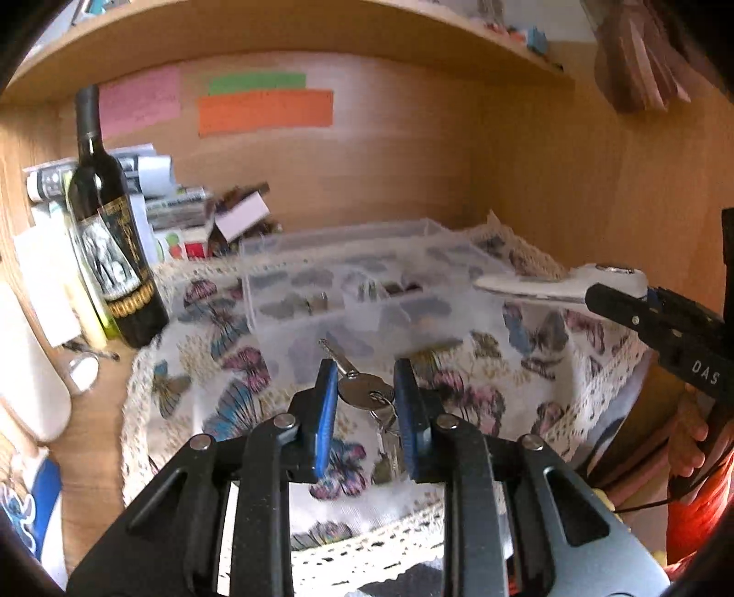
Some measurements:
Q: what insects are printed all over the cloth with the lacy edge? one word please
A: butterflies
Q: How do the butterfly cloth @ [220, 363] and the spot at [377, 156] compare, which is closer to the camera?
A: butterfly cloth @ [220, 363]
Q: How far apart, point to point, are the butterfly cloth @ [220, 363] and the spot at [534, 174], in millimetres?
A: 530
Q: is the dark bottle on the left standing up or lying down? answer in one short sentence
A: it's standing upright.
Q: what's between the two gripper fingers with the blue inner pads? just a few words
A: a metal key
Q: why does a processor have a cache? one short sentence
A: it keeps recently used data close by so the processor doesn't have to wait on slower main memory.
